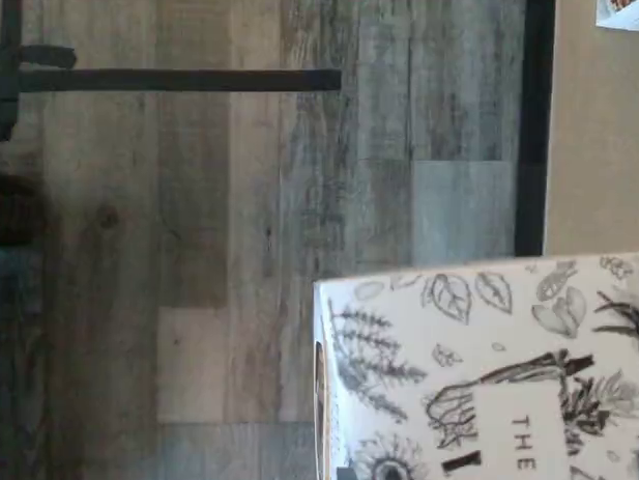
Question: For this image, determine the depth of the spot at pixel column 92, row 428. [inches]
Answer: 22.6 inches

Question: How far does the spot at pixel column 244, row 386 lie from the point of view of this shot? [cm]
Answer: 57.8 centimeters

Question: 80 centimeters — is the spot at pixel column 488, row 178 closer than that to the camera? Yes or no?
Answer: yes

